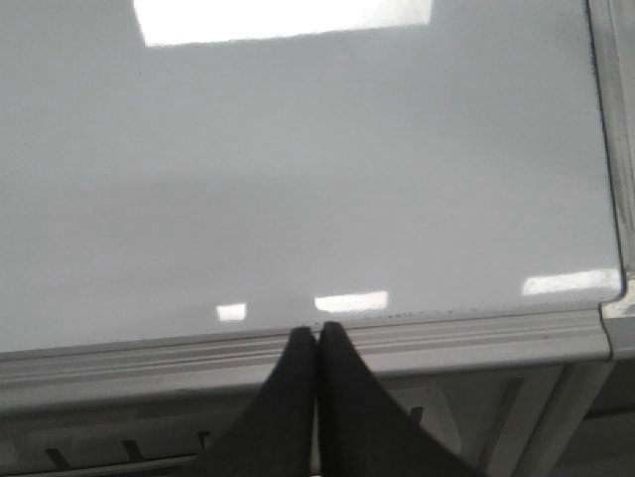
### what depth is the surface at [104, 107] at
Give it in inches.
approximately 7.1 inches

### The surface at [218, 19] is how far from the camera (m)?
approximately 0.187 meters

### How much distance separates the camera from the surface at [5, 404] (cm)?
approximately 16.0 centimeters

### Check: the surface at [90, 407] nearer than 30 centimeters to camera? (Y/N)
Y

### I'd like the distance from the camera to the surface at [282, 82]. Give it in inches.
approximately 7.4 inches

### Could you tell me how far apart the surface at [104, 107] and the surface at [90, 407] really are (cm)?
approximately 10.6 centimeters

